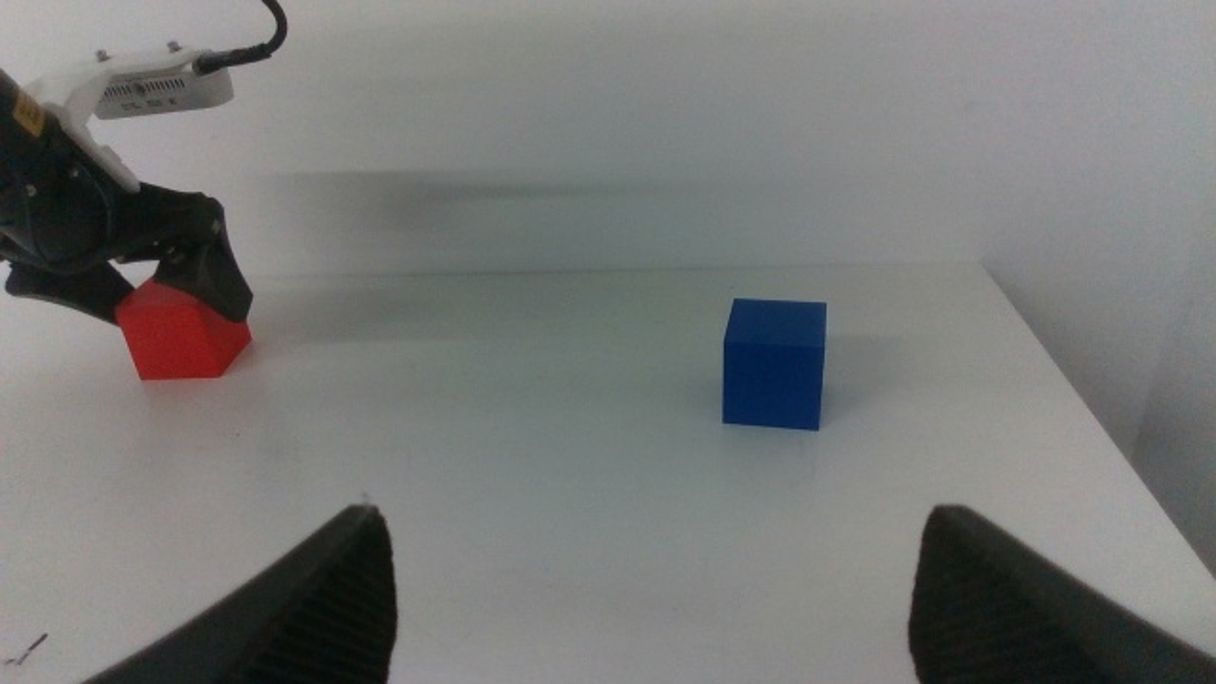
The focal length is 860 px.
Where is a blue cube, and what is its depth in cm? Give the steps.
Position in the image: (774, 342)
Endpoints: (770, 427), (777, 302)
Apparent size = √((777 − 770)² + (427 − 302)²) = 125 px
Actual size ≈ 6.8 cm
Depth = focal length × actual size ÷ apparent size = 860 × 6.8 ÷ 125 = 46.8 cm
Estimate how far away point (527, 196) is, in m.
0.63
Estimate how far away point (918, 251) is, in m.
0.63
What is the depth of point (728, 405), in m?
0.45
